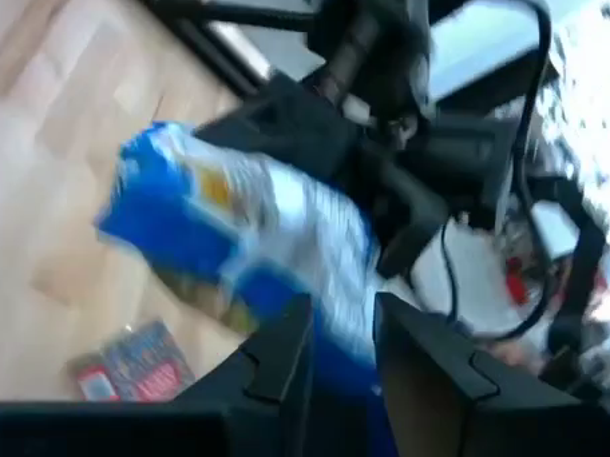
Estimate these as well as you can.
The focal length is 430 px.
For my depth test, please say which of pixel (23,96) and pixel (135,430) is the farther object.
pixel (23,96)

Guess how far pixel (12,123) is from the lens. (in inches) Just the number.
14.0

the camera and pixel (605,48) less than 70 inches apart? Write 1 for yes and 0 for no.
0

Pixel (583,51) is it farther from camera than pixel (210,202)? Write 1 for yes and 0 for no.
1

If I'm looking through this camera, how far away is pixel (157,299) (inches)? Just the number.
15.9

